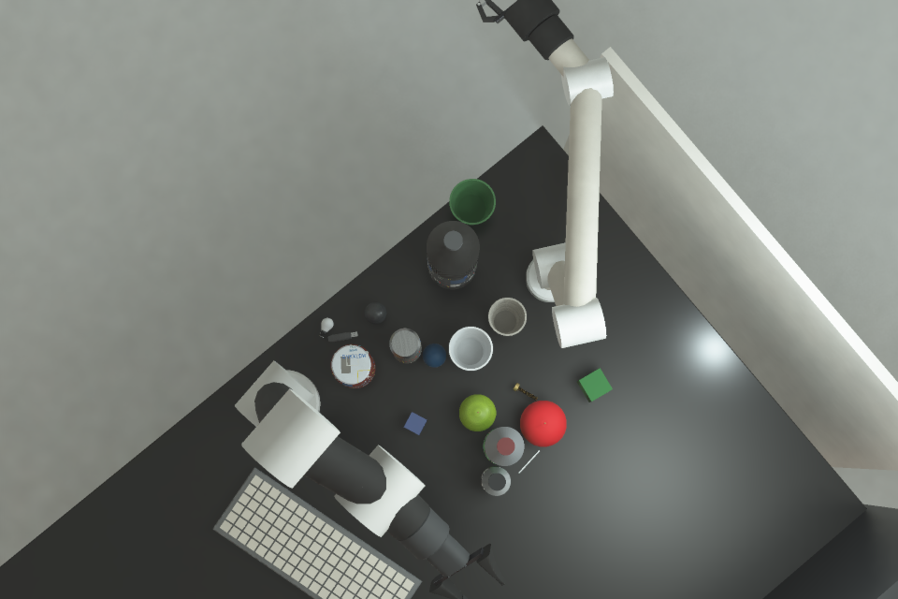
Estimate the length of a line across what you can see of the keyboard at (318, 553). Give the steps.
True size ~ 13.0 cm
Edge pixels: (296, 586), (338, 524)
Size in pixels = sqrt((338 - 296)**2 + (586 - 524)**2) = 75 px
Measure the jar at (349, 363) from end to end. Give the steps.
True size ~ 7.7 cm
Edge pixels: (336, 350), (368, 382)
Size in pixels = sqrt((368 - 336)**2 + (382 - 350)**2) = 45 px
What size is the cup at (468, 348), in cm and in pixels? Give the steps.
True size ~ 7.7 cm
Edge pixels: (449, 348), (492, 348)
Size in pixels = 492 - 449 = 43 px
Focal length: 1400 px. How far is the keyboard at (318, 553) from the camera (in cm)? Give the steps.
Distance from the camera = focal length * true size / size in pixels = 1400 * 13.0 / 75 = 242.7 cm
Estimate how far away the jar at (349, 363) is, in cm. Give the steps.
Distance from the camera = focal length * true size / size in pixels = 1400 * 7.7 / 45 = 239.6 cm
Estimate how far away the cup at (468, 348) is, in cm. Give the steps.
Distance from the camera = focal length * true size / size in pixels = 1400 * 7.7 / 43 = 250.7 cm
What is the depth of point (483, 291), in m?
2.524
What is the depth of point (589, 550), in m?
2.476
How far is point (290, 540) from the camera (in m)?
2.460
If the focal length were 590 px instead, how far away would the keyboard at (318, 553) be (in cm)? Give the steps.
Distance from the camera = focal length * true size / size in pixels = 590 * 13.0 / 75 = 102.3 cm
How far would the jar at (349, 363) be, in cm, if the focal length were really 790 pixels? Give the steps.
Distance from the camera = focal length * true size / size in pixels = 790 * 7.7 / 45 = 135.2 cm
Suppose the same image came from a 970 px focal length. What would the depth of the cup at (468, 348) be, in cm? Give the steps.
Distance from the camera = focal length * true size / size in pixels = 970 * 7.7 / 43 = 173.7 cm
